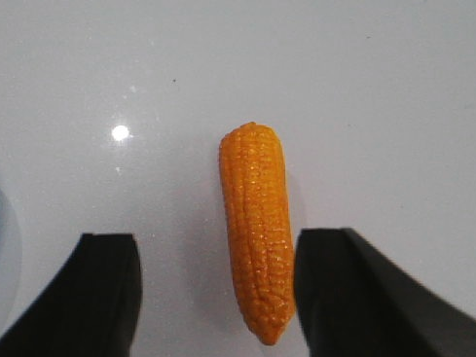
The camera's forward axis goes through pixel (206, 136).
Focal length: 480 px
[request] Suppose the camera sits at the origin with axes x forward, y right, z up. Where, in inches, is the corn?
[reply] (11.0, 1.2, -2.2)
